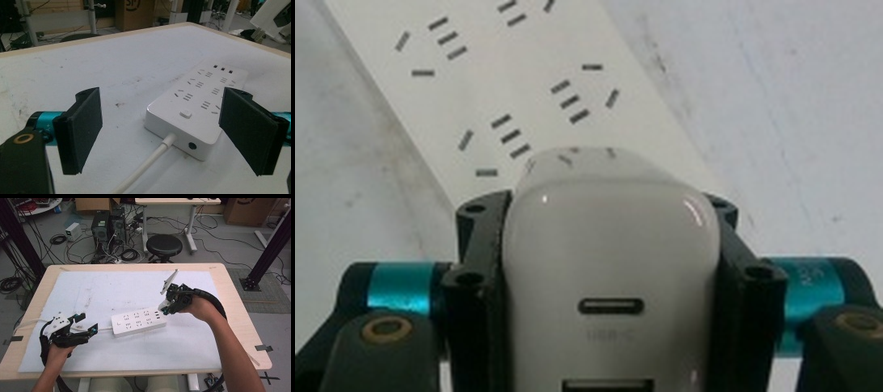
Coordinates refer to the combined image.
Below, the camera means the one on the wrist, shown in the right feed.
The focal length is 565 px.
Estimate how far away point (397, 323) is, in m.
0.08
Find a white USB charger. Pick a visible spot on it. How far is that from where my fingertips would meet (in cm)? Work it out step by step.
Where the fingertips would meet: pixel (590, 302), depth ~ 11.2 cm
White USB charger: pixel (604, 323), depth ~ 9.2 cm
Forward = object depth - fingertip depth = 9.2 - 11.2 = -2.0 cm
Right of the fingertips ~ 0.1 cm
Down from the fingertips ~ 0.2 cm
Total distance = sqrt(forward**2 + right**2 + down**2) = sqrt((-2.0)**2 + 0.1**2 + 0.2**2) = 2.0 cm
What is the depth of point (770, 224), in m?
0.24
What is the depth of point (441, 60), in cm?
20.0
